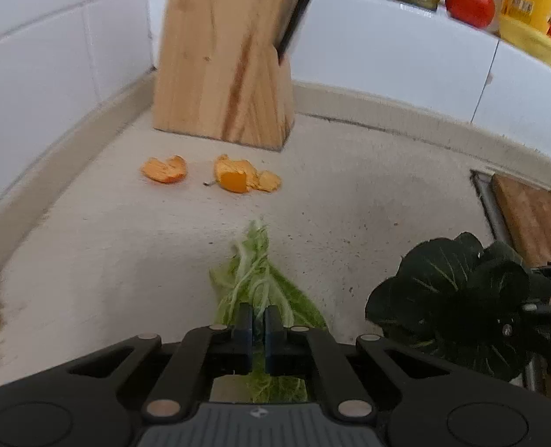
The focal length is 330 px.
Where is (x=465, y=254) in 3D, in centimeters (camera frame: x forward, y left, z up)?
(15.3, -10.2, -1.5)

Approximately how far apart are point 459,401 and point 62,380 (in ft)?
0.301

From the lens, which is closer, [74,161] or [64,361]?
[64,361]

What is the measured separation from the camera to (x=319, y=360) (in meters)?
0.081

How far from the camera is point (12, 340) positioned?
0.519 feet

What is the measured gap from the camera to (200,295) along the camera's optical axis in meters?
0.207

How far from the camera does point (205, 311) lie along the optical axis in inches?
7.83

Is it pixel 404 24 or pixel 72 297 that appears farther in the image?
pixel 404 24

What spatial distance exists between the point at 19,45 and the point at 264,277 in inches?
10.44

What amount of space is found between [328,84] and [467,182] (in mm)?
204

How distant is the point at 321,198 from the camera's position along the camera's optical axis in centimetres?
28.8

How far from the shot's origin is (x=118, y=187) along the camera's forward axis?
0.274 meters

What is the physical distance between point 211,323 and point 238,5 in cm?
25.1

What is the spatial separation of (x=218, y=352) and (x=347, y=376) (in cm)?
4.0

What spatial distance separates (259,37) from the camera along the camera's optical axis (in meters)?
0.251

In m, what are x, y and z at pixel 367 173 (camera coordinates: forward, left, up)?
(0.322, -0.094, 0.052)

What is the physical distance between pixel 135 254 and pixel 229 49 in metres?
0.195

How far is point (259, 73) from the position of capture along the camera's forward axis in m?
0.276

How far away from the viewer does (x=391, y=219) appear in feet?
0.909

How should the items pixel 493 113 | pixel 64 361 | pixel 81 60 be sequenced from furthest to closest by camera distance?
pixel 493 113 > pixel 81 60 > pixel 64 361

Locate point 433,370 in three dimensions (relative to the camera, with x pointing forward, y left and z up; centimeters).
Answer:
(7.3, -4.2, -3.8)

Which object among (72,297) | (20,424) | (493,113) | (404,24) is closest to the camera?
(20,424)

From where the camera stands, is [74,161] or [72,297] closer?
[72,297]
